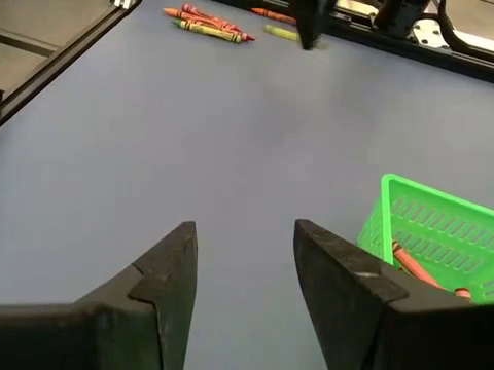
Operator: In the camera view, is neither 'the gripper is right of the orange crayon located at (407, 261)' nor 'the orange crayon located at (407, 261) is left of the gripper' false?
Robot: no
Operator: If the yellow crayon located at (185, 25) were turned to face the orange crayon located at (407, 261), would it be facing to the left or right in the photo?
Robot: right
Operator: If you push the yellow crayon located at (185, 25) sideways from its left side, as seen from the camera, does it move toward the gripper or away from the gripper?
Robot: toward the gripper
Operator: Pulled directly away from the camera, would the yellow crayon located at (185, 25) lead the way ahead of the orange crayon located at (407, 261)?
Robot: yes
